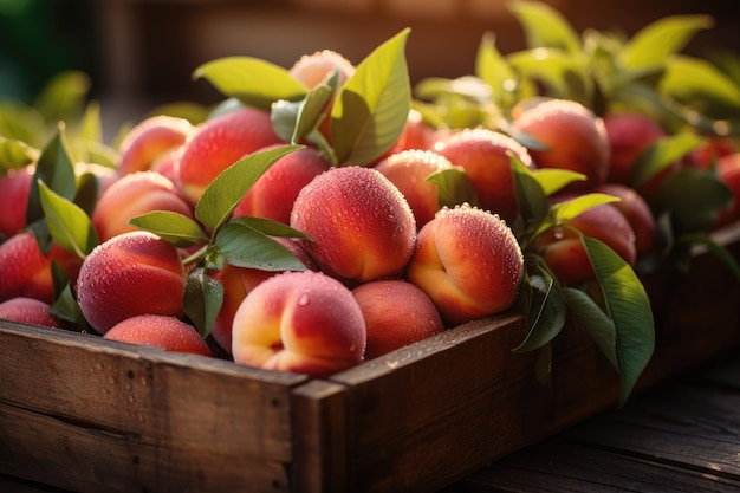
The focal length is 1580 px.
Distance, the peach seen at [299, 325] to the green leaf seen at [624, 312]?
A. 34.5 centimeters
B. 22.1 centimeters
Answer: B. 22.1 centimeters
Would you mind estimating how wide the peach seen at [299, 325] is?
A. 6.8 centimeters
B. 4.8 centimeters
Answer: A. 6.8 centimeters
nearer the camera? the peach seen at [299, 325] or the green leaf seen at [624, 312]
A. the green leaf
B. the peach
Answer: B. the peach
